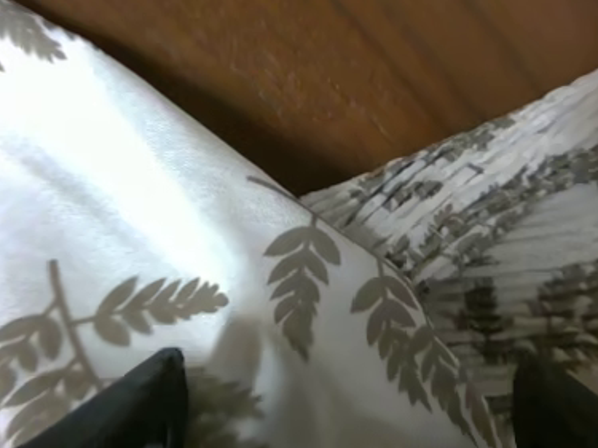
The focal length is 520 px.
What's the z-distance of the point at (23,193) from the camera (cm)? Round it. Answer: 14 cm.
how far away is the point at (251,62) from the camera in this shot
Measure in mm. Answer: 144 mm.
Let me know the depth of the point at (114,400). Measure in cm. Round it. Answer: 8 cm.
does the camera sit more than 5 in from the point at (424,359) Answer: No.
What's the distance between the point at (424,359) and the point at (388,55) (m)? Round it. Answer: 0.09 m.
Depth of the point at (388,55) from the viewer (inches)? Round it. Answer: 6 in.
